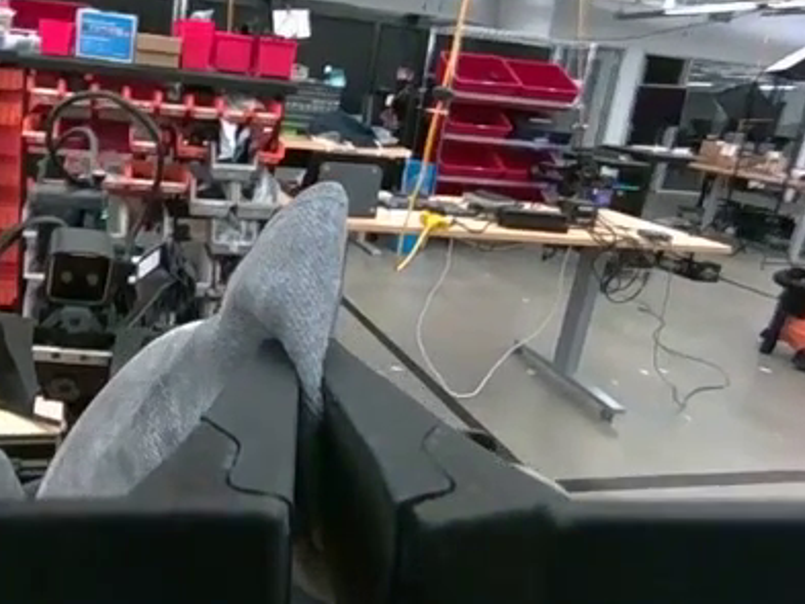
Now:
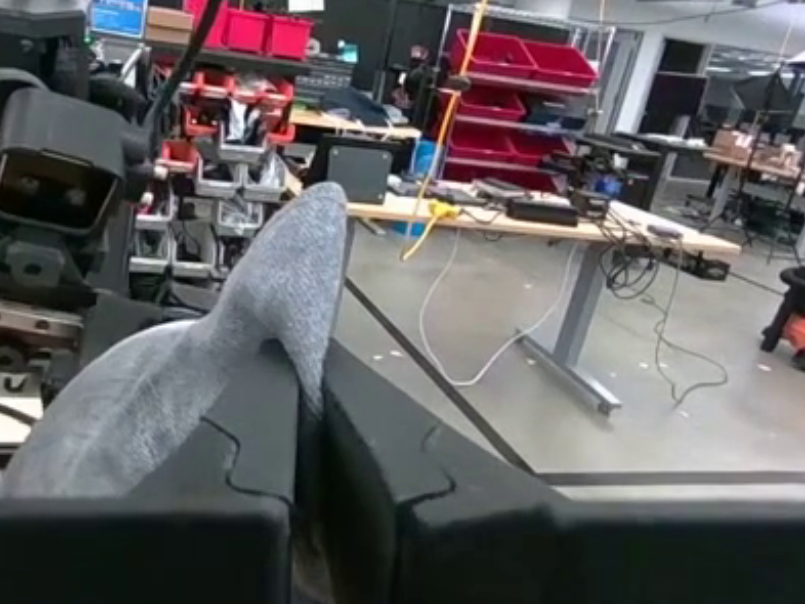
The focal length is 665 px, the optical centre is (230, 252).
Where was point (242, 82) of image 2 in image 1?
[232, 103]
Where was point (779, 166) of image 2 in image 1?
[765, 173]
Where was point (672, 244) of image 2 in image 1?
[663, 247]
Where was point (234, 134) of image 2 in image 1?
[226, 153]
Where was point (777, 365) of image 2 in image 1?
[777, 367]
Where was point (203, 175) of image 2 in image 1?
[197, 194]
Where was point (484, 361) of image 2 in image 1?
[484, 372]
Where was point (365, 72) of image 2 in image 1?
[353, 96]
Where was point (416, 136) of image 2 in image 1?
[406, 155]
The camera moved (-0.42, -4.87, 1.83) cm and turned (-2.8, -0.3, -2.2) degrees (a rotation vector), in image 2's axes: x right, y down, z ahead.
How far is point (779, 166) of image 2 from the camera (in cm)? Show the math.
Match in image 1: (765, 173)
Lens distortion: small
Corrected for the turn = (765, 173) rotated by (2.8, 0.3, 2.2) degrees = (777, 160)
Parallax in y = 160 - 166 = -6 px, too small to triangulate
Depth: about 517.0 cm
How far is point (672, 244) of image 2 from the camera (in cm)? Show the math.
Match in image 1: (663, 247)
Lens distortion: small
Corrected for the turn = (663, 247) rotated by (2.8, 0.3, 2.2) degrees = (669, 231)
Parallax in y = 231 - 244 = -13 px
Pixels from centre = 231 - 252 = -21 px
Depth = (focal length * move down - pixels from centre * move ahead) / parallax = (665 * (-4.87) - (-21) * 1.83) / (-13) = (-3238.55 - (-38.43)) / (-13) = -3200.12 / (-13) = 246.2 cm
